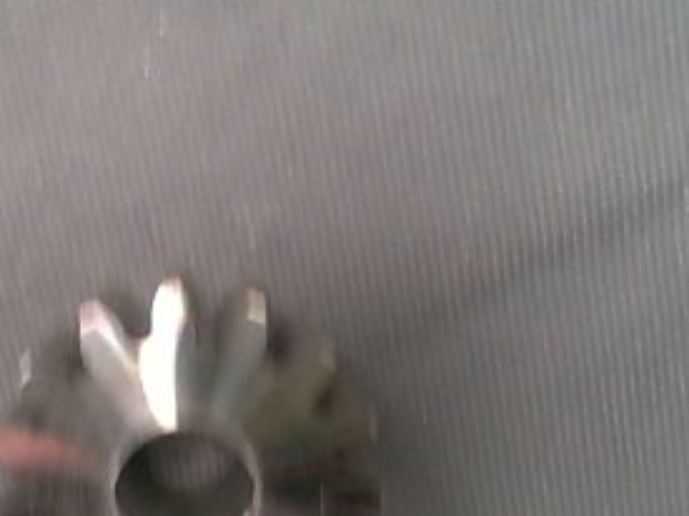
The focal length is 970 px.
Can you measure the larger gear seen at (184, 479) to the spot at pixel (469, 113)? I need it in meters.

0.056

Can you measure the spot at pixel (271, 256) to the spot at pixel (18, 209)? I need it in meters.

0.032

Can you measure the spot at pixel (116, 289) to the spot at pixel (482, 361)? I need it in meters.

0.047

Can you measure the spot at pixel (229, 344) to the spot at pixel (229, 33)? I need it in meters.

0.041

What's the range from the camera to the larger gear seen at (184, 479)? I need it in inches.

4.3

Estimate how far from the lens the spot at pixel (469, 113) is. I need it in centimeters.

12.3

